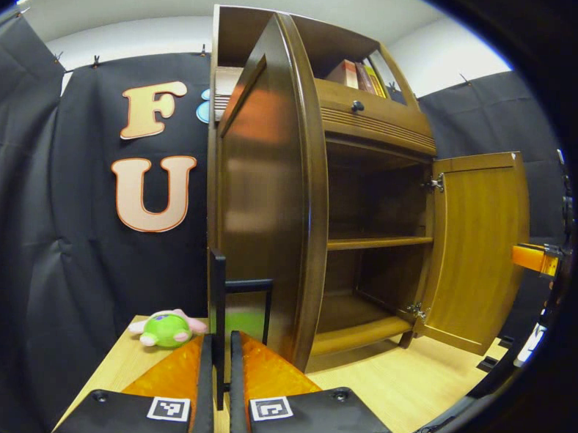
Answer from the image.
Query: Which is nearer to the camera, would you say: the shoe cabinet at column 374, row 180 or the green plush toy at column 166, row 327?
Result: green plush toy
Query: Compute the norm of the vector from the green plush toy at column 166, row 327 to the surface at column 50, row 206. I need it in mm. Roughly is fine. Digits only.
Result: 626
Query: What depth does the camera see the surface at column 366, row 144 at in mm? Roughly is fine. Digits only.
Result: 440
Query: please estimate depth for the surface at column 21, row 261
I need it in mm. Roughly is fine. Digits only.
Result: 333
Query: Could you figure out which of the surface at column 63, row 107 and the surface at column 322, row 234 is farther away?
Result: surface at column 63, row 107
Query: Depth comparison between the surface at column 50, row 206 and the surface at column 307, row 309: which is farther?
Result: surface at column 50, row 206
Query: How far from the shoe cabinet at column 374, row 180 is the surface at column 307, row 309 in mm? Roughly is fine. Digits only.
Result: 729
